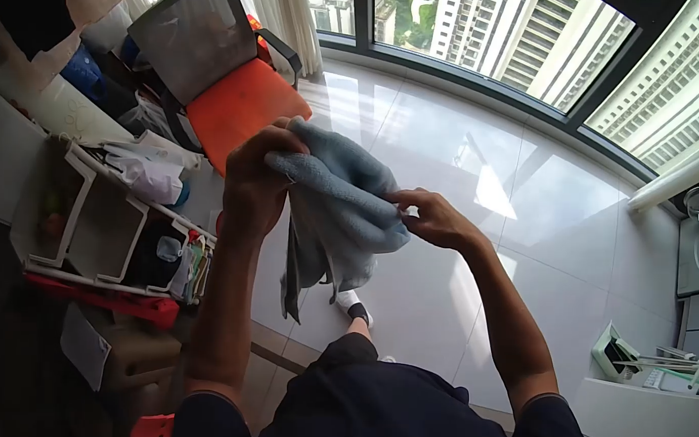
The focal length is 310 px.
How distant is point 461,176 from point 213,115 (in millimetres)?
1770

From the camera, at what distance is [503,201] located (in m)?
1.440

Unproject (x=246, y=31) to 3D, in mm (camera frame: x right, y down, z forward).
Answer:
(-459, -807, 1112)

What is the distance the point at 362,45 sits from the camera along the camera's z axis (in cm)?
158.6

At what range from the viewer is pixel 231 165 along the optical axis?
27.5cm

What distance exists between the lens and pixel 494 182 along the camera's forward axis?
4.898ft

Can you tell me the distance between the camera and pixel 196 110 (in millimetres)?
1278

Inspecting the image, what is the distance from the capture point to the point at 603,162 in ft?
4.494

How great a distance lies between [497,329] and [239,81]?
4.555 feet

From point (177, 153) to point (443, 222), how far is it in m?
0.935

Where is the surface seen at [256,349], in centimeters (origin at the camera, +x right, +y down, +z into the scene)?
(-43.4, 58.4, 128.0)

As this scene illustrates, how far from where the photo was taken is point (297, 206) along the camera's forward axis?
34.7 cm

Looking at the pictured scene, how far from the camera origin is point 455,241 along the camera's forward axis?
0.403m

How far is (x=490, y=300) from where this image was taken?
39.1 cm

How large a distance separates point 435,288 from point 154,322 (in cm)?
113.8

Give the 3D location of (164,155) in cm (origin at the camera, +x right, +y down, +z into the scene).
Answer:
(-61.7, -21.5, 88.5)

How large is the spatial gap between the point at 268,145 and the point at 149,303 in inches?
42.76
